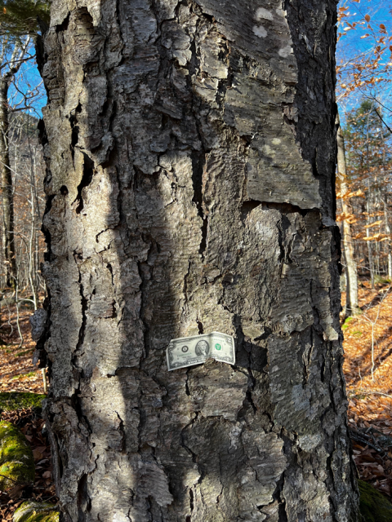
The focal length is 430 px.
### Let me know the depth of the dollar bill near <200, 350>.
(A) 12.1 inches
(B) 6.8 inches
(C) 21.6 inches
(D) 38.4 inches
D

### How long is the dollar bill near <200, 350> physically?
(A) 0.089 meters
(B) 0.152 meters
B

